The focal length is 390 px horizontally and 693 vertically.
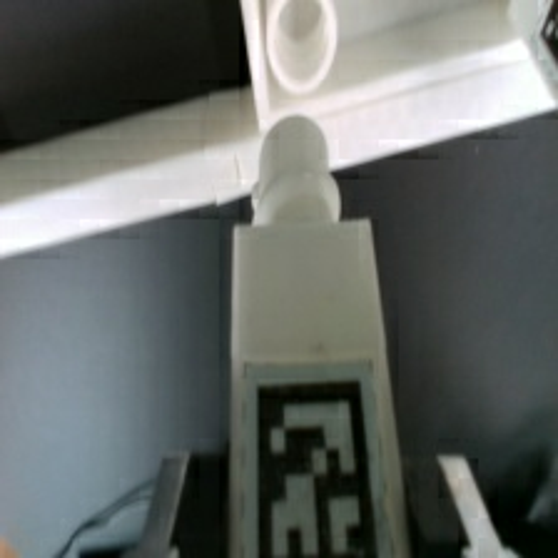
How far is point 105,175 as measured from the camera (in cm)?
20.1

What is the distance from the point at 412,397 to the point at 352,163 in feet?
0.517

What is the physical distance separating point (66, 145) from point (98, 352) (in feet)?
0.331

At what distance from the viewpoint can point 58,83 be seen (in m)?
0.216

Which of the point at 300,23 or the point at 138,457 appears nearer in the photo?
the point at 300,23

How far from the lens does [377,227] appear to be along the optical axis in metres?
0.254

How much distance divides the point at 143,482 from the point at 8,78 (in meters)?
0.204

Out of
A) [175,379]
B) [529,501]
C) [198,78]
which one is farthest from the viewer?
[529,501]

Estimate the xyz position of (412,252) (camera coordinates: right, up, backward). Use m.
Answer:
(0.086, 0.008, -0.264)

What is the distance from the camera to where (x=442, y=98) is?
0.658ft

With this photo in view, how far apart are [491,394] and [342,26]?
22.3cm

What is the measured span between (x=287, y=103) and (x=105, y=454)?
0.234 metres

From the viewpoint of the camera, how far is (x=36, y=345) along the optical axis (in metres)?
0.276

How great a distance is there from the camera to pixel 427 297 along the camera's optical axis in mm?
279

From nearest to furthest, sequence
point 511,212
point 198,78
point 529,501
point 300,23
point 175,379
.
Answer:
point 300,23 → point 198,78 → point 511,212 → point 175,379 → point 529,501

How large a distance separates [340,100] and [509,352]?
19.9cm

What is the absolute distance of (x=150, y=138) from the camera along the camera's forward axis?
0.205 meters

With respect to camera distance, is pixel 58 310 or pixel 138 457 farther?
pixel 138 457

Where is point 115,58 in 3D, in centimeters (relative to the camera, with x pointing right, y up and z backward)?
(-9.0, 6.5, -21.2)

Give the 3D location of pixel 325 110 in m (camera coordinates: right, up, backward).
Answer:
(0.021, 0.047, -0.199)

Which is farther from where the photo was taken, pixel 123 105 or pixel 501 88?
pixel 123 105

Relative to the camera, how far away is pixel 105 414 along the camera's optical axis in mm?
305

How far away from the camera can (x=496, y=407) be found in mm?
331
